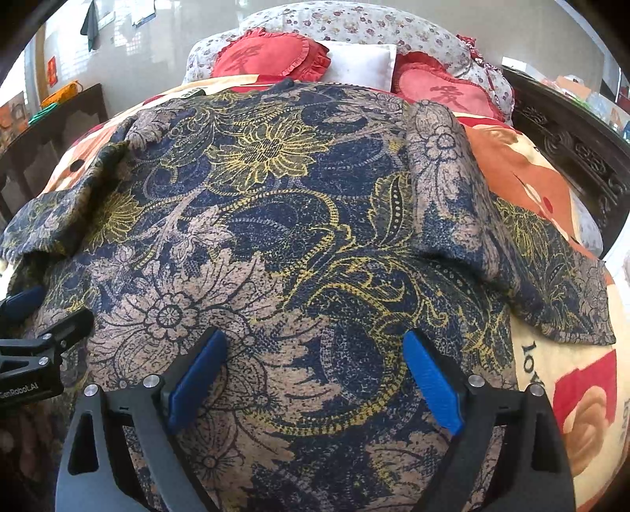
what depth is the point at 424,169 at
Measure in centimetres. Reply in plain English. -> From where the picture was taken, the point at 424,169 is about 12.7cm away.
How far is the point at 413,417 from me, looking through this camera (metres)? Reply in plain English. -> The camera sees the point at 413,417 at a depth of 0.082m.
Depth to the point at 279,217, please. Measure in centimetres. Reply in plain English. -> The point at 279,217 is at a depth of 14.5cm.
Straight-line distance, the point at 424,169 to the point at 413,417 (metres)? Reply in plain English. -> The point at 424,169 and the point at 413,417 are 0.132m apart.
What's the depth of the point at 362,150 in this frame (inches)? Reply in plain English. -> The camera is separated from the point at 362,150 by 6.5in.
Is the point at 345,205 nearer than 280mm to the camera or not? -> Yes
